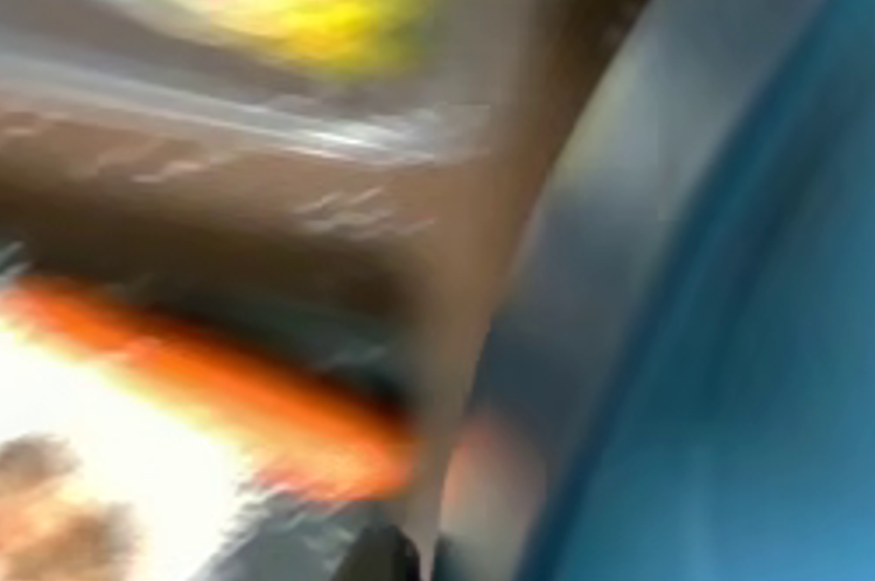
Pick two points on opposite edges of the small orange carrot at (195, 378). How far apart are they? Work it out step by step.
True size ~ 14.1 cm
Opposite edges: (15, 284), (399, 485)
Size in pixels = sqrt((399 - 15)**2 + (485 - 284)**2) = 433 px
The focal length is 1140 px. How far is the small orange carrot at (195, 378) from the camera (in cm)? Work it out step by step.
Distance = focal length * true size / size in pixels = 1140 * 14.1 / 433 = 37.1 cm
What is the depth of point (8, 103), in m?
0.38
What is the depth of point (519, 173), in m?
0.38
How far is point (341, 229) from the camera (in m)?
0.38
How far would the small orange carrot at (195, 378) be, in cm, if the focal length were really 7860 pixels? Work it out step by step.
Distance = focal length * true size / size in pixels = 7860 * 14.1 / 433 = 255.9 cm
